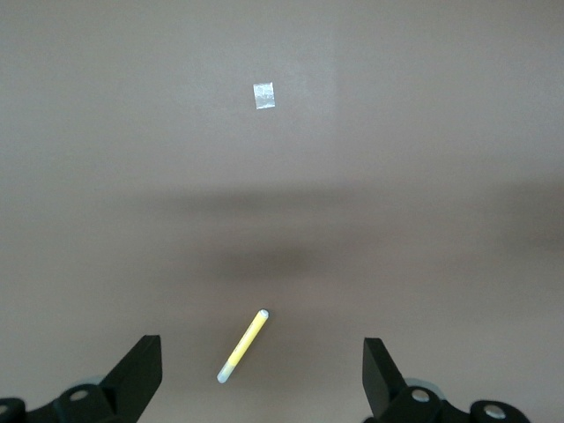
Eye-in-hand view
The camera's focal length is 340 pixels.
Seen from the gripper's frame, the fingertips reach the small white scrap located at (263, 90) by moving two centimetres left, nineteen centimetres up and twenty-eight centimetres forward.
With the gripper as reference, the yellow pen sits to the left.
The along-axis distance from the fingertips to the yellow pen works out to thirty-two centimetres.
